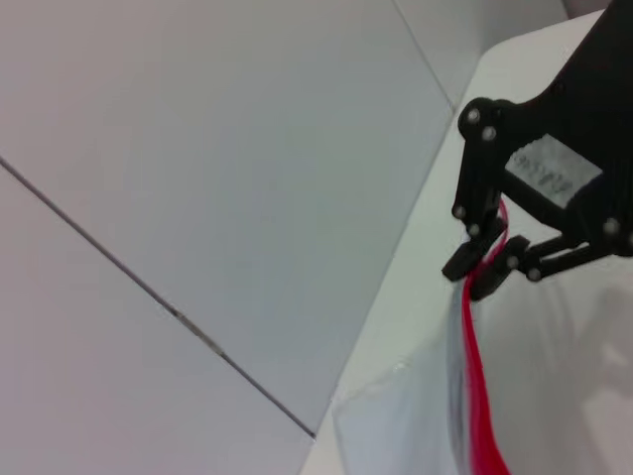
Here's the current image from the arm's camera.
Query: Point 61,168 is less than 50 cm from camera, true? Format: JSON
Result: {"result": true}
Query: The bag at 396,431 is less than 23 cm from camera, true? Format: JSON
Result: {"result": false}
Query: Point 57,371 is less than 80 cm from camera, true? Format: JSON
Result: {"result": true}
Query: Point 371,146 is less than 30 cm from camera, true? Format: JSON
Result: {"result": false}
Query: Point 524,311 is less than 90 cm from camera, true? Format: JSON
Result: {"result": true}
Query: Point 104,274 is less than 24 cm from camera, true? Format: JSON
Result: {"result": false}
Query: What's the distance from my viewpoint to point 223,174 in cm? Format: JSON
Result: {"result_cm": 44.9}
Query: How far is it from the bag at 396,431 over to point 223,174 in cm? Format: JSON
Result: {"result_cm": 22.7}
